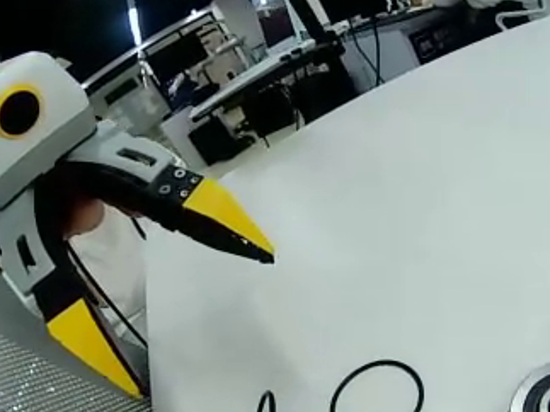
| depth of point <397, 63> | 194.0 centimeters |
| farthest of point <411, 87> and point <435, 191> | point <411, 87> |
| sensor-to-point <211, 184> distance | 16.7 centimeters |
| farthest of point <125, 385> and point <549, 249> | point <549, 249> |
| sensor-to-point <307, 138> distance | 52.0 centimeters |
